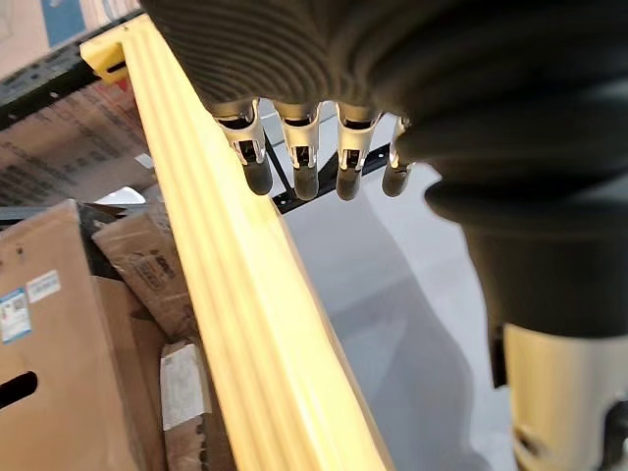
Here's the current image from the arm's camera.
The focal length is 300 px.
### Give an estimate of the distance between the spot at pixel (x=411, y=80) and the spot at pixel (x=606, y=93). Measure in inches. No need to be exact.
About 1 inch.

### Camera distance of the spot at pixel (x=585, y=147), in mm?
About 40 millimetres.

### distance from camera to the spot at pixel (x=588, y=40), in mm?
About 37 millimetres.

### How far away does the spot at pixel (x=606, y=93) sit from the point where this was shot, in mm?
About 39 millimetres.

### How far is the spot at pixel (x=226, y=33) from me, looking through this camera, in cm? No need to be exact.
About 6 centimetres.

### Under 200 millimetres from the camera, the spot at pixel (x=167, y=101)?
No.

